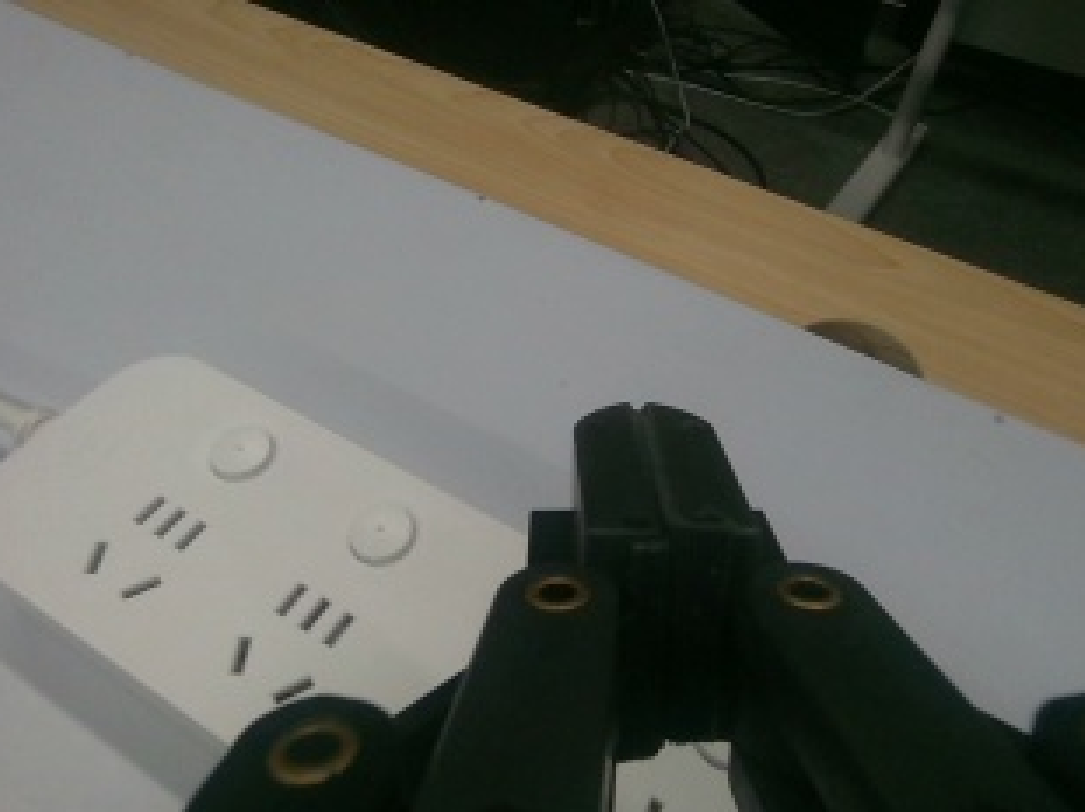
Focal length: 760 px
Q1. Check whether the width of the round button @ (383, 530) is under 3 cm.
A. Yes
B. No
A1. A. Yes

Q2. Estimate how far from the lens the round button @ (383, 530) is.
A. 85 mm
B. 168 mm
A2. B. 168 mm

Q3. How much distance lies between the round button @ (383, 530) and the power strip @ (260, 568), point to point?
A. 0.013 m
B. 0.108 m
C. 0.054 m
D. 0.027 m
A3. D. 0.027 m

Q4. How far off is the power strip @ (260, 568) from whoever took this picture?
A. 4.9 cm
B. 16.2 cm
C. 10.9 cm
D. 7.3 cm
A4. B. 16.2 cm

